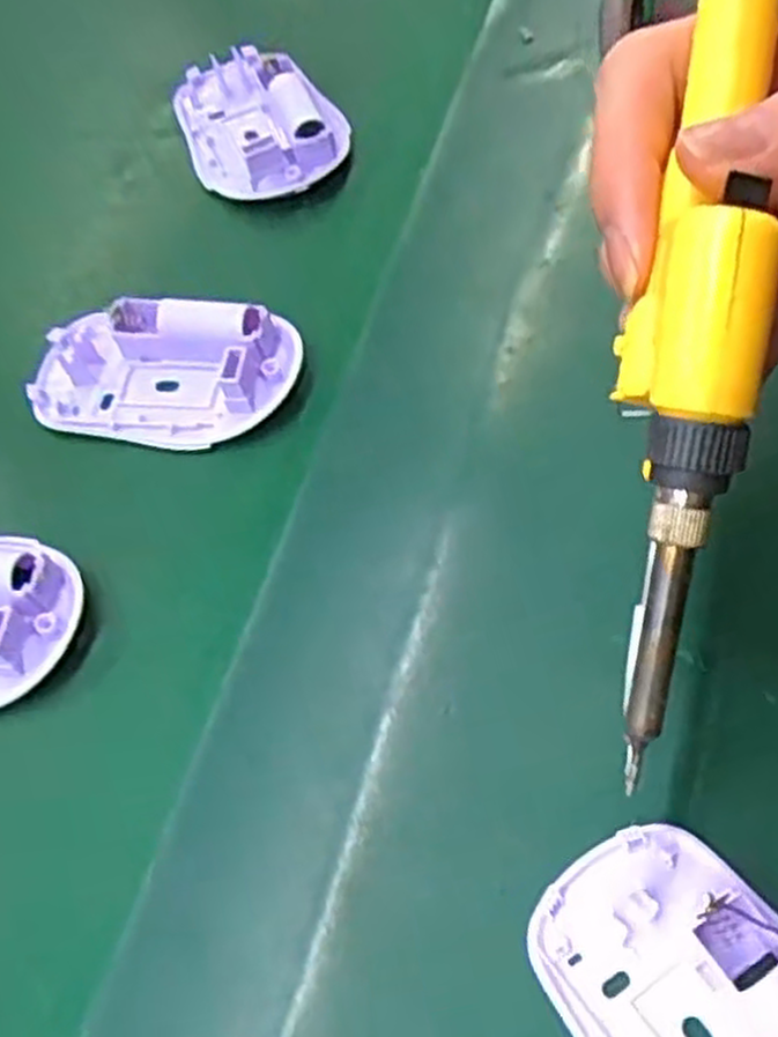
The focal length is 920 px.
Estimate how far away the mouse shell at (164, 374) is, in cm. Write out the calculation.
Edges: (39, 365), (297, 383)
Real size ≈ 8.9 cm
Apparent size = sqrt((297 - 39)^2 + (383 - 365)^2) = 259 px
Depth = focal length * real size / apparent size = 920 * 8.9 / 259 = 31.6 cm
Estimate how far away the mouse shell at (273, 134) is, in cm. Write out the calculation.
Edges: (177, 125), (350, 125)
Real size ≈ 7.1 cm
Apparent size = 350 - 177 = 173 px
Depth = focal length * real size / apparent size = 920 * 7.1 / 173 = 37.8 cm
